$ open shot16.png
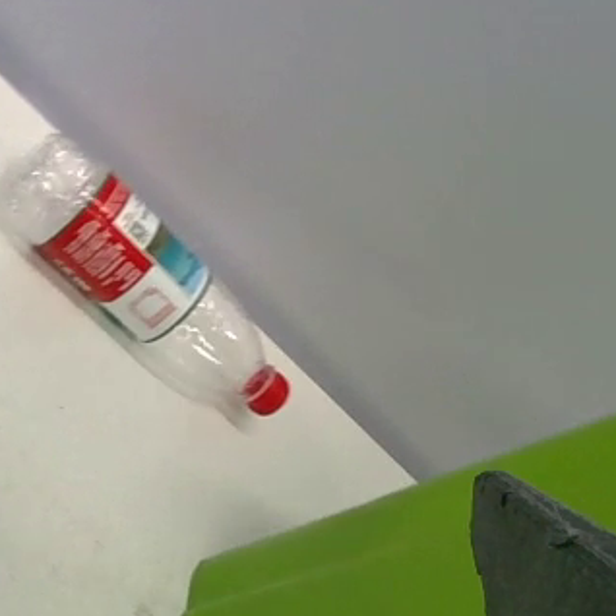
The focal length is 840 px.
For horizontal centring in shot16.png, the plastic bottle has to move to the right.
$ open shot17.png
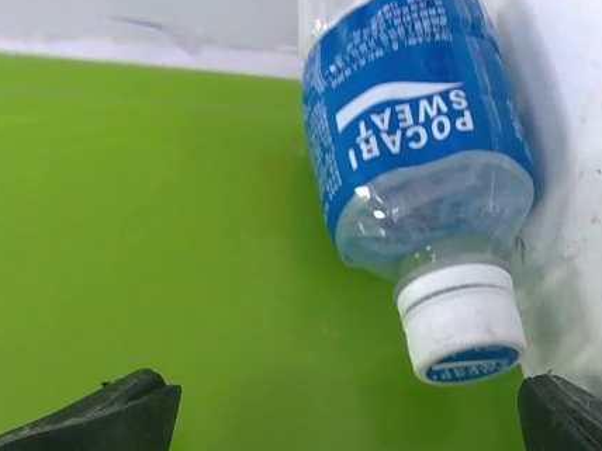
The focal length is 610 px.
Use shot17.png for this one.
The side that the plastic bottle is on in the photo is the right.
